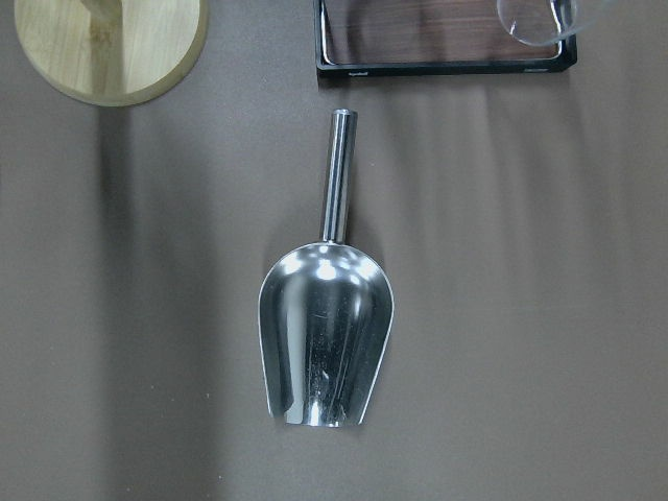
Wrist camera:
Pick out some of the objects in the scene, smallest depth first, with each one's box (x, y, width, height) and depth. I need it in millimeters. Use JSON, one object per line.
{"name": "metal scoop", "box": [259, 110, 134, 317], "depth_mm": 354}
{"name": "round wooden stand", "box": [15, 0, 193, 106], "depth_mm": 375}
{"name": "black tray", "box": [314, 0, 263, 77], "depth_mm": 392}

